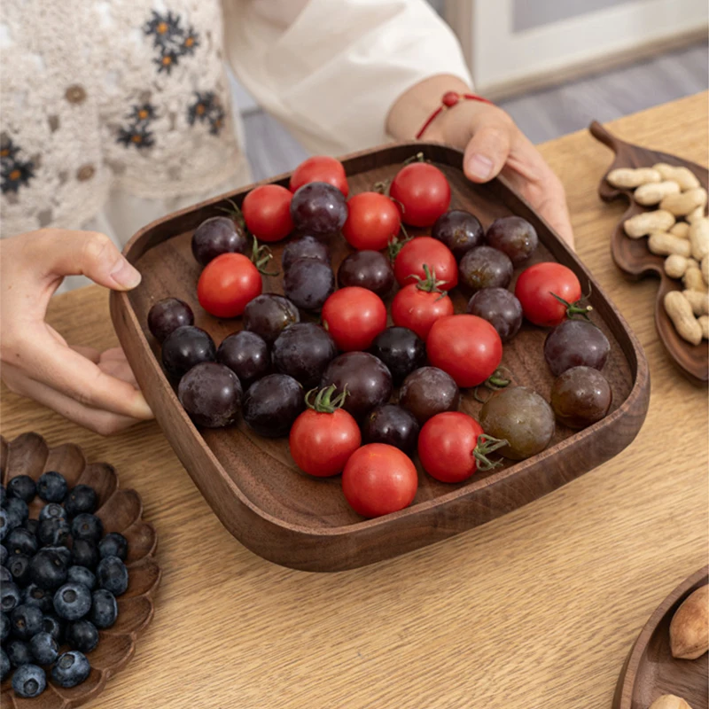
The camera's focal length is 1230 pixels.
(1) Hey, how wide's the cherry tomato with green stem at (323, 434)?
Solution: roughly 0.033 m
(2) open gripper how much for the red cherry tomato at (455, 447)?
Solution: Probably around 0.032 m.
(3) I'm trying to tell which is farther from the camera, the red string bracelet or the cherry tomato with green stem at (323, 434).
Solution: The red string bracelet lies farther out.
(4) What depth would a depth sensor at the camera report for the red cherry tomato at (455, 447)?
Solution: Somewhere near 0.555 m.
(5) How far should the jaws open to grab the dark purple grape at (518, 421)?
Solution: Best guess: 0.034 m.
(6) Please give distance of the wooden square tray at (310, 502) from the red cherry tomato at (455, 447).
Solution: Best guess: 0.072 m.
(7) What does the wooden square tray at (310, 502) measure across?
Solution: I'd put it at 0.235 m.
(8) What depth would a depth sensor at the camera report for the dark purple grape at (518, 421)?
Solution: 0.562 m.
